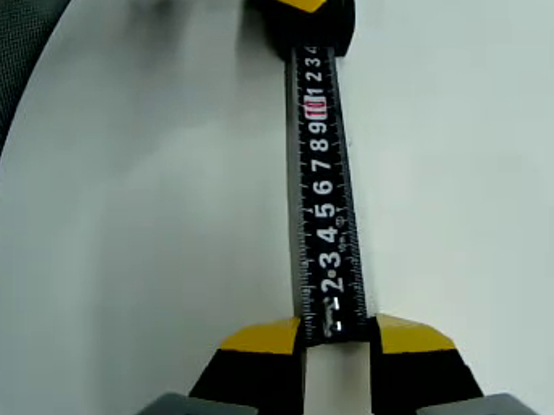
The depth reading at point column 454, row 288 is 5 inches.
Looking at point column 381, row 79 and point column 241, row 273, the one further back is point column 381, row 79.
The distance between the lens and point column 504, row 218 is 5 inches.
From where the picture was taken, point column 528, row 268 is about 5 inches away.
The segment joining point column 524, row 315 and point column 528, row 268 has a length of 1 inch.
